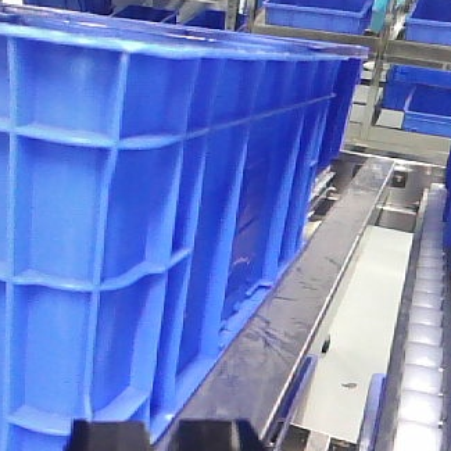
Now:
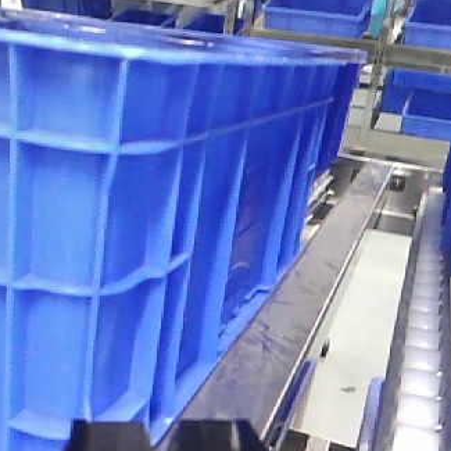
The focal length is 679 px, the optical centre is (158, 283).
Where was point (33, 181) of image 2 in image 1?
[33, 175]
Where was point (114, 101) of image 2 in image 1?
[114, 96]
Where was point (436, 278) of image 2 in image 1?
[438, 274]
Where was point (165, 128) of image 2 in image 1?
[166, 123]
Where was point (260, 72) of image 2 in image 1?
[261, 67]
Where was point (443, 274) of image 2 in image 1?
[445, 270]
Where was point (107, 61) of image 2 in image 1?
[107, 55]
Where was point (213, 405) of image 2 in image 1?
[213, 402]
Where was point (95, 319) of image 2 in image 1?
[95, 315]
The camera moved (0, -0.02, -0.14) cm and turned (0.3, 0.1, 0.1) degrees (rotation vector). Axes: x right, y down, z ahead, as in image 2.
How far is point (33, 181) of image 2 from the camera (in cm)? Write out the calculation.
In image 1: (33, 175)
Lens distortion: small
Corrected for the turn = (33, 175) rotated by (-0.3, -0.1, -0.1) degrees = (32, 179)
Disparity in y = 179 − 181 = -2 px, too small to triangulate
Estimated depth ≈ 21.8 cm
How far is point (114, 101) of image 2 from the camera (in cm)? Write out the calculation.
In image 1: (114, 96)
Lens distortion: small
Corrected for the turn = (114, 96) rotated by (-0.3, -0.1, -0.1) degrees = (113, 100)
Disparity in x = 113 − 114 = -1 px, too small to triangulate
Estimated depth ≈ 20.1 cm
